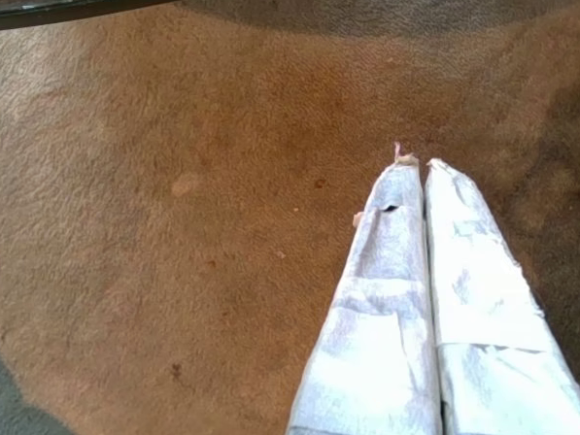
Range to the point at x=114, y=321?
62.3 cm
Find the depth of the point at x=576, y=321.
56.4 cm
Compute the depth of the point at x=254, y=285 in camera coordinates.
60.3 cm
What's the depth to the point at x=572, y=67?
55.8 cm
How far from the point at x=572, y=67 is the point at x=262, y=286?
35.5 cm
